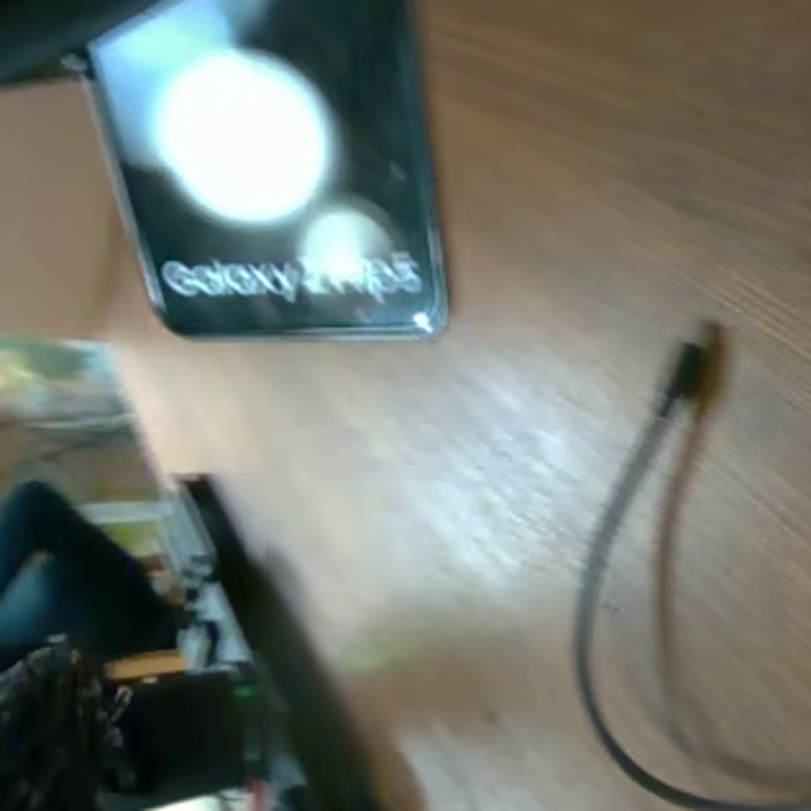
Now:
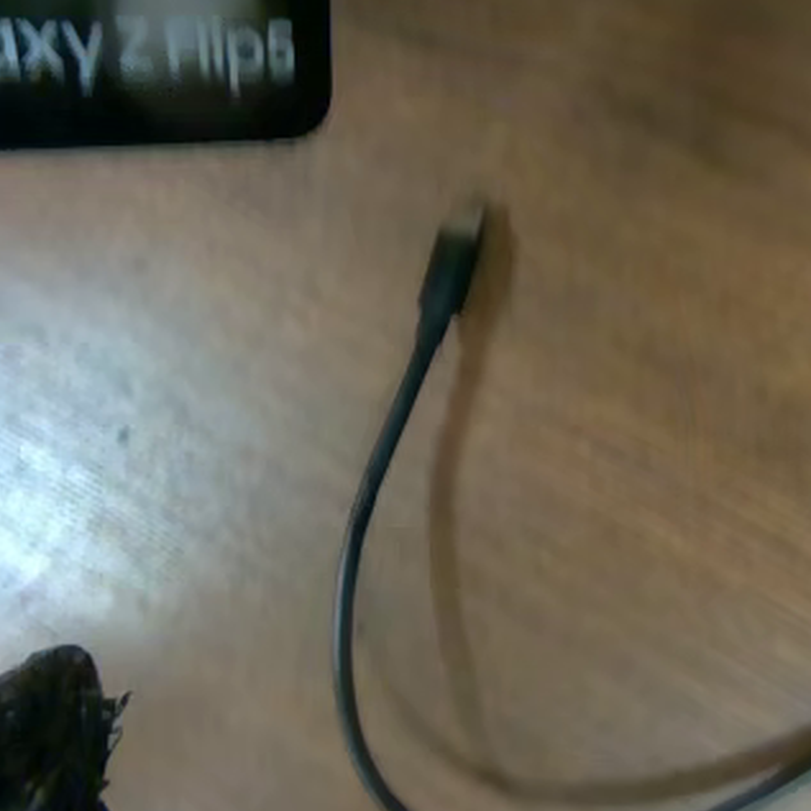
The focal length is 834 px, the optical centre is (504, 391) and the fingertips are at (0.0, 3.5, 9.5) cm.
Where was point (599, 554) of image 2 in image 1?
[762, 588]
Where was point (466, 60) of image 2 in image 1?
[712, 221]
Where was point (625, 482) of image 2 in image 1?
[785, 537]
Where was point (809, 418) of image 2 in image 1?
out of view
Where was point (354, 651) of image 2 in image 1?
[600, 622]
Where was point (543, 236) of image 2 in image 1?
[751, 351]
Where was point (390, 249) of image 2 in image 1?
[658, 352]
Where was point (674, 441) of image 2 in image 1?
out of view
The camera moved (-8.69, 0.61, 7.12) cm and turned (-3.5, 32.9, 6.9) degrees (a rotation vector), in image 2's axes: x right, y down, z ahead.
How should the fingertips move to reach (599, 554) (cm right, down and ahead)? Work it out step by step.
Match in image 1: (762, 588)
Lens distortion: small
Without the rotation = (762, 588) rotated by (3.5, -32.9, -6.9) degrees = (289, 529)
Parallax in x = 289 - 599 = -310 px
Pixels from centre = 289 - 504 = -215 px
Depth = (focal length × move right - pixels from centre × move ahead) / parallax = (834 × (-8.69) - (-215) × 7.12) / (-310) = (-7247.46 - (-1530.8)) / (-310) = -5716.66 / (-310) = 18.4 cm
Right of the camera = (x - centre x) × depth / focal length = (599 - 504) × 18.4 / 834 = 2.1 cm
Down from the camera = (y - centre y) × depth / focal length = (554 - 391) × 18.4 / 834 = 3.6 cm
Offset = (right, down, depth) - fingertips = (2.1, 3.6, 18.4) - (0.0, 3.5, 9.5) = (2.1, 0.1, 8.9) cm
If I closed now, would that point be between the fingertips? no
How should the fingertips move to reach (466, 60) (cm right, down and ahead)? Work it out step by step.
Match in image 1: (712, 221)
Lens distortion: small
Without the rotation = (712, 221) rotated by (3.5, -32.9, -6.9) degrees = (192, 165)
Parallax in x = 192 - 466 = -274 px
Pixels from centre = 192 - 504 = -312 px
Depth = (focal length × move right - pixels from centre × move ahead) / parallax = (834 × (-8.69) - (-312) × 7.12) / (-274) = (-7247.46 - (-2221.44)) / (-274) = -5026.02 / (-274) = 18.3 cm
Right of the camera = (x - centre x) × depth / focal length = (466 - 504) × 18.3 / 834 = -0.8 cm
Down from the camera = (y - centre y) × depth / focal length = (60 - 391) × 18.3 / 834 = -7.3 cm
Offset = (right, down, depth) - fingertips = (-0.8, -7.3, 18.3) - (0.0, 3.5, 9.5) = (-0.8, -10.8, 8.8) cm
If I closed now, would that point be between the fingertips? no
